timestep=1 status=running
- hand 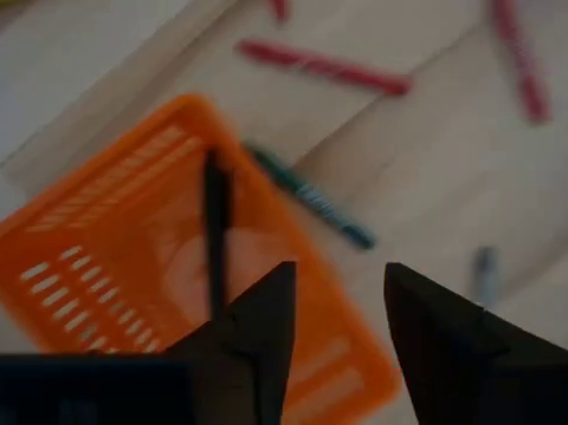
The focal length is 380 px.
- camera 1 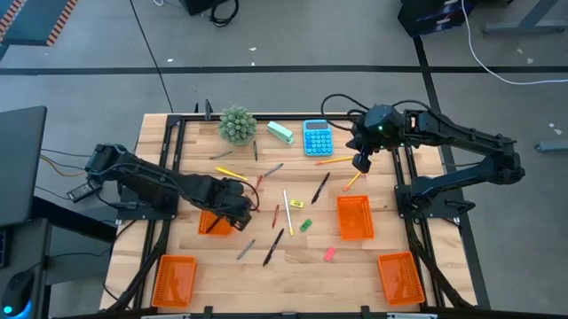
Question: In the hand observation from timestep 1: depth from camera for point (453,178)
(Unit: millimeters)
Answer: 205

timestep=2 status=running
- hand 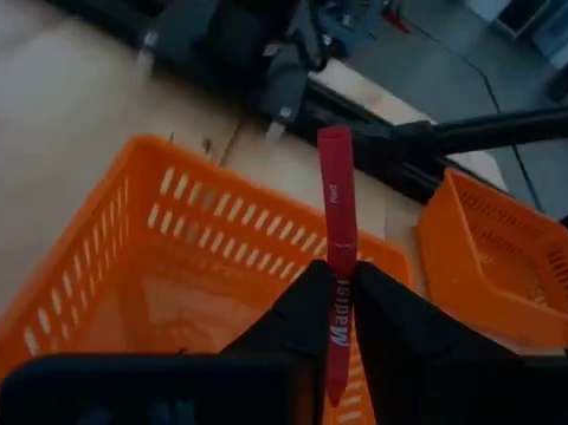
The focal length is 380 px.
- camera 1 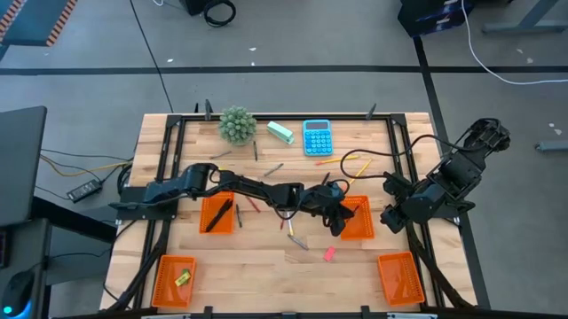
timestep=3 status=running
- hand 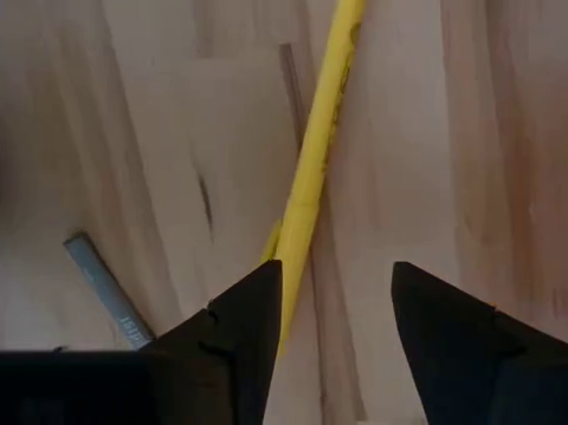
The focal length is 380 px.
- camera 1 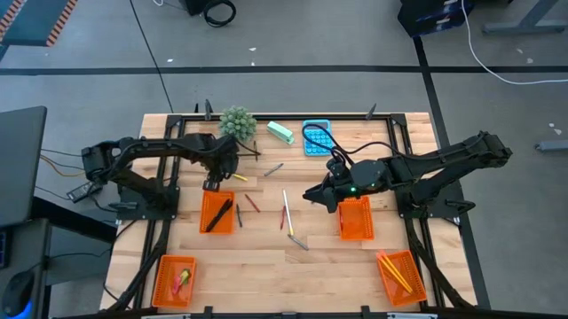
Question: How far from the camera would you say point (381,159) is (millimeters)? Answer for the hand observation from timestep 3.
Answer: 134

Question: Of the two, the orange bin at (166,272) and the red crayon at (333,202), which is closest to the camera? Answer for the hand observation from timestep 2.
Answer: red crayon

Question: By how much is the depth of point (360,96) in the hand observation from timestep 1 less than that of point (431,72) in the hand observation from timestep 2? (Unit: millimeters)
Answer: 3002

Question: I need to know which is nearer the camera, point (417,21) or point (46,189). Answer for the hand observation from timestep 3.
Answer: point (417,21)

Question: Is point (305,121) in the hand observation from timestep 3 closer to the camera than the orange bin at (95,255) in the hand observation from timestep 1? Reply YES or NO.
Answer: YES.

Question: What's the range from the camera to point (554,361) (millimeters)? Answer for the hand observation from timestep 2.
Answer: 34

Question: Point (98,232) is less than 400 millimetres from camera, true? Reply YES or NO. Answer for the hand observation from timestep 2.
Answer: YES.

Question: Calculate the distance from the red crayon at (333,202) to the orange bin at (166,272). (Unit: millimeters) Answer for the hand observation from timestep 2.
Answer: 132

